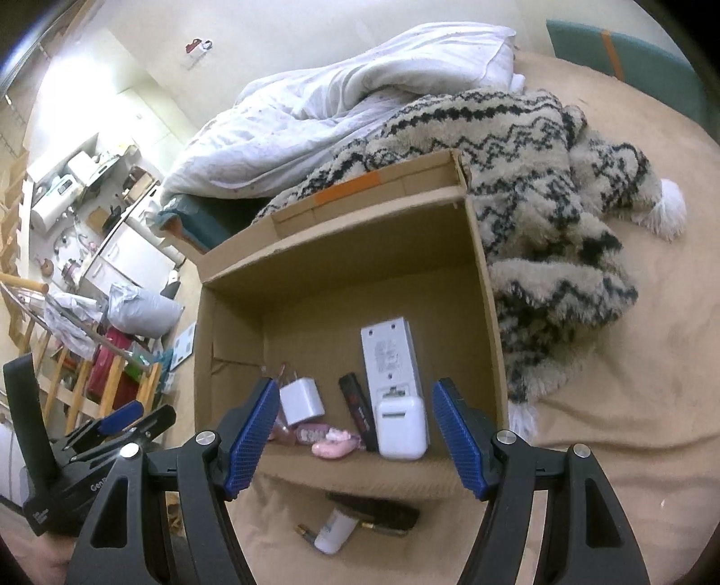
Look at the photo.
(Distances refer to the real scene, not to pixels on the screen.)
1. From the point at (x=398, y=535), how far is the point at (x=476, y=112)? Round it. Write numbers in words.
twenty-one inches
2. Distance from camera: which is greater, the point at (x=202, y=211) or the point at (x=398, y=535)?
the point at (x=202, y=211)
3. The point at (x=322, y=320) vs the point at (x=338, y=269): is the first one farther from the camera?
yes
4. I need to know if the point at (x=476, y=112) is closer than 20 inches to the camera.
yes
